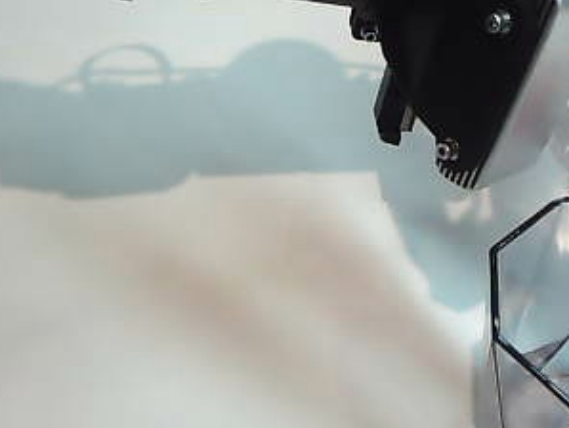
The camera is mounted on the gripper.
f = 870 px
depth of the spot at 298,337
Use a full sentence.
The distance from the camera to the spot at 298,337 comes out to 0.380 metres.
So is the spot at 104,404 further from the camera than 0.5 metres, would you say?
nope
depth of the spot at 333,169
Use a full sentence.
Looking through the camera, the spot at 333,169 is about 0.437 metres away.
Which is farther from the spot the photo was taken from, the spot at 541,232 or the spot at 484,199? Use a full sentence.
Seen from the camera, of the spot at 541,232 and the spot at 484,199 the further one is the spot at 484,199.
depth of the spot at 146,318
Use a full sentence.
Seen from the camera, the spot at 146,318 lies at a depth of 0.393 metres.
